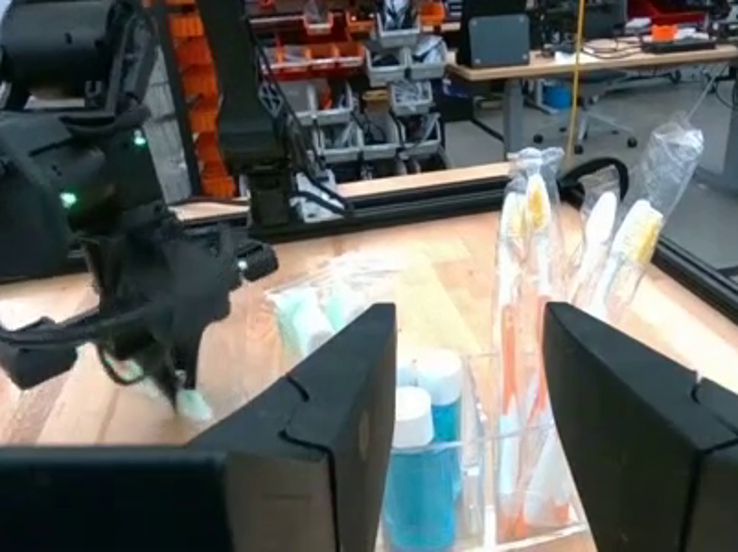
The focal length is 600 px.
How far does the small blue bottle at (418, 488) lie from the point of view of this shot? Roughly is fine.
About 289 millimeters

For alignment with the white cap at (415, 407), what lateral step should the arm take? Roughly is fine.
10 millimeters left

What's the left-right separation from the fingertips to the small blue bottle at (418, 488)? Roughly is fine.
8 millimeters left

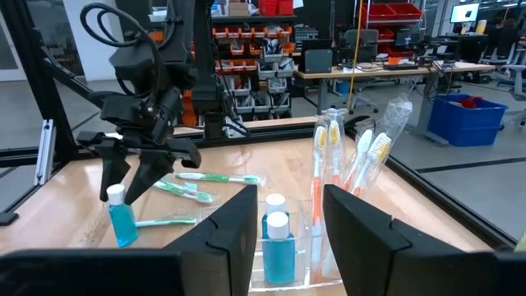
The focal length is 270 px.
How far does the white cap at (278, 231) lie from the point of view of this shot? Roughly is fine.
About 276 millimeters

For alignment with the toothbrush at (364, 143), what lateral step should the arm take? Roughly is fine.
109 millimeters right

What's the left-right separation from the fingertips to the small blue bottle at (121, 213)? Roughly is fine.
208 millimeters left

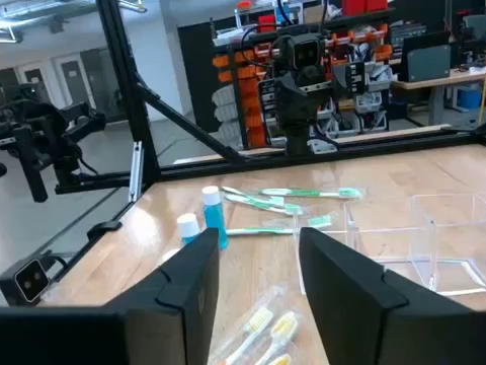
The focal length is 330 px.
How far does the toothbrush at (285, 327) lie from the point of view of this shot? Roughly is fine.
About 309 millimeters

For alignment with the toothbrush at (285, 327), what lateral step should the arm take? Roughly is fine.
43 millimeters right

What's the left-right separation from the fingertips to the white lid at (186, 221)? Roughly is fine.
57 millimeters left

